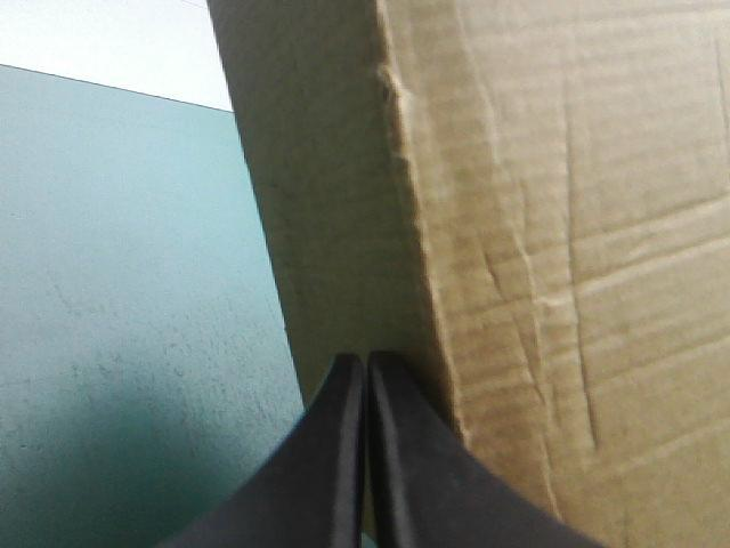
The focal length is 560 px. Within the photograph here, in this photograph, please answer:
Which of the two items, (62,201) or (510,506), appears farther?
(62,201)

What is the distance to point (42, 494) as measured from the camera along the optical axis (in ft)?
1.16

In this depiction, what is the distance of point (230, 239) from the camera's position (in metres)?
0.60

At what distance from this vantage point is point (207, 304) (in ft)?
1.73

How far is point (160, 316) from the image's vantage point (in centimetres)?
48.7

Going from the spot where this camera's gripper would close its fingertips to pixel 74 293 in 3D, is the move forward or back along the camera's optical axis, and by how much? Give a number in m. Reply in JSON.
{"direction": "forward", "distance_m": 0.329}

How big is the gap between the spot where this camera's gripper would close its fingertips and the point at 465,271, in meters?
0.04

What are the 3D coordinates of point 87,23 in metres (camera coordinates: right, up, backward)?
(-0.319, 0.260, -0.664)

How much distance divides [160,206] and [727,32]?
1.720 feet

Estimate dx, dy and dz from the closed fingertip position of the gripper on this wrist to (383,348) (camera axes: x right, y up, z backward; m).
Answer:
(0.003, 0.009, -0.002)

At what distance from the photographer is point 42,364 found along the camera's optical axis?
0.40m

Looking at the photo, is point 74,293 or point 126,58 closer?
point 74,293

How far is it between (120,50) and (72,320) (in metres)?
0.38

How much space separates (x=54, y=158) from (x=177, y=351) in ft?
0.69

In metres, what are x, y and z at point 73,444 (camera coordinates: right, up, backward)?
(-0.193, -0.134, -0.384)

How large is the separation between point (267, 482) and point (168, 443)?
395 millimetres

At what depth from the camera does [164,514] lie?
0.39 meters

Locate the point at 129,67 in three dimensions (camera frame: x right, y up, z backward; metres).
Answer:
(-0.271, 0.209, -0.667)

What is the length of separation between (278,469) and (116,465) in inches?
14.76

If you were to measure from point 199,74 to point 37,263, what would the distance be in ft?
1.28

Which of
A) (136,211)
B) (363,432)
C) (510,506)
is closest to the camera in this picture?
(510,506)

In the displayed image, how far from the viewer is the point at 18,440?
1.197ft

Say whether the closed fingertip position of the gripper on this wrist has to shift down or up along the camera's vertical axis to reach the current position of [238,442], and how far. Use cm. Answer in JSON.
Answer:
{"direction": "down", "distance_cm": 12.9}

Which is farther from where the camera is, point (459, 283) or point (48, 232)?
point (48, 232)

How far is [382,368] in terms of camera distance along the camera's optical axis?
10.7 cm

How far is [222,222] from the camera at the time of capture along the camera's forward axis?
1.991 feet

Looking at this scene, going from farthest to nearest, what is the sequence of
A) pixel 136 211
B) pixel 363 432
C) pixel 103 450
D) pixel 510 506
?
pixel 136 211
pixel 103 450
pixel 363 432
pixel 510 506
